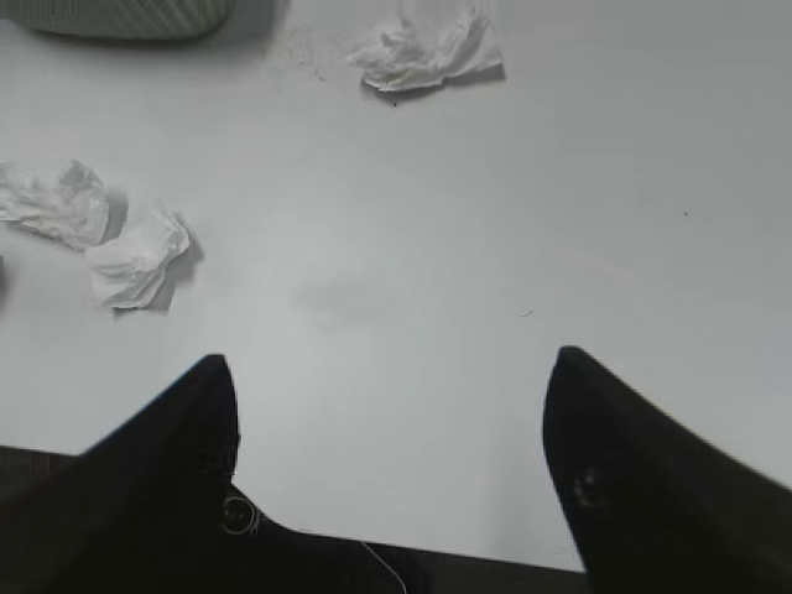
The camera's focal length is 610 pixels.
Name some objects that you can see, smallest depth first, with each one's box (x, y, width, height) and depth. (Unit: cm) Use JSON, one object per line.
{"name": "crumpled white tissue", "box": [85, 204, 106, 105], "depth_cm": 38.3}
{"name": "crumpled white tissue", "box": [346, 5, 156, 87], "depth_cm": 39.5}
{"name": "crumpled white tissue", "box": [0, 161, 109, 90], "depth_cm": 39.6}

